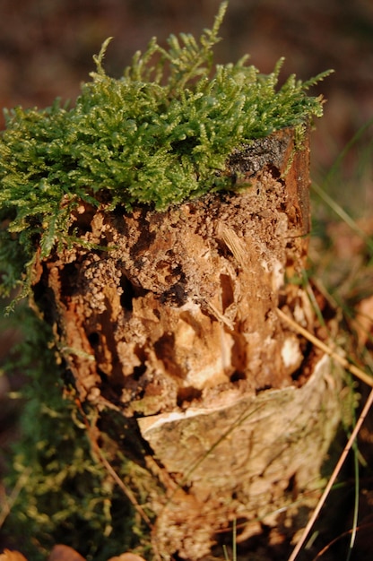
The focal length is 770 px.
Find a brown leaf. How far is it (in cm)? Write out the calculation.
Pixel: (127, 557)
Endpoints: (108, 559), (143, 557)
Span in pixels = √((143 − 108)² + (559 − 557)²) = 35 px
Physical span ≈ 1.4 cm
Depth = focal length × physical span / span in pixels = 770 × 1.4 / 35 = 30.8 cm
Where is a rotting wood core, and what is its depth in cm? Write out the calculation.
Pixel: (188, 289)
Endpoints: (75, 377), (307, 194)
Span in pixels = √((307 − 75)² + (377 − 194)²) = 295 px
Physical span ≈ 11.2 cm
Depth = focal length × physical span / span in pixels = 770 × 11.2 / 295 = 29.2 cm
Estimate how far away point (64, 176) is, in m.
0.28
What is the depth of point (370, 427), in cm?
35.9
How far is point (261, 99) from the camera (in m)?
0.28
